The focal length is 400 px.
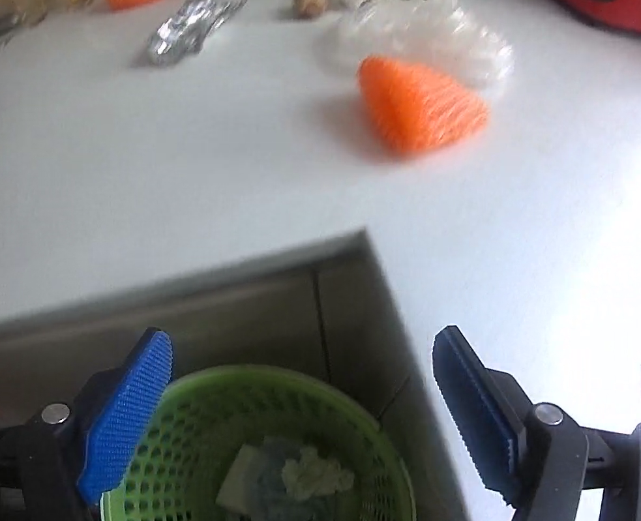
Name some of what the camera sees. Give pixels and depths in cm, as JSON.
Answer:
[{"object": "green perforated bin", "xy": [260, 506], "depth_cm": 47.2}]

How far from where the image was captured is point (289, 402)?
0.396 meters

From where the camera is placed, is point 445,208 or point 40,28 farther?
point 40,28

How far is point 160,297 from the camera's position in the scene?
0.713 ft

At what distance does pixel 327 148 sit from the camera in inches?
9.64

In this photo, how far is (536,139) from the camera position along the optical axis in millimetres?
241

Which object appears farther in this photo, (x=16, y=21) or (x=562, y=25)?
(x=16, y=21)

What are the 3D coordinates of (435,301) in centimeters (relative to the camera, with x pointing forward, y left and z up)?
(19.1, -5.6, -2.1)

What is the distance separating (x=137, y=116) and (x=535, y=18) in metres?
0.413

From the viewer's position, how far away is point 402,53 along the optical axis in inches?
10.46

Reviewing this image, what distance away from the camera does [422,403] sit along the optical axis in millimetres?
173

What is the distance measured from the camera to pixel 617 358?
16.6cm

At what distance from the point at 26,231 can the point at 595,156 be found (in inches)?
16.02

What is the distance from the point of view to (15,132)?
0.291 metres

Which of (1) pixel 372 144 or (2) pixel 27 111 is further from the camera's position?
(2) pixel 27 111

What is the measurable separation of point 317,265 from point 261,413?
300 mm

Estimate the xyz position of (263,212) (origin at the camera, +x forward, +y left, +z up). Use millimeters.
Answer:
(222, 32, 26)

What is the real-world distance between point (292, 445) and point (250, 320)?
30.4 centimetres
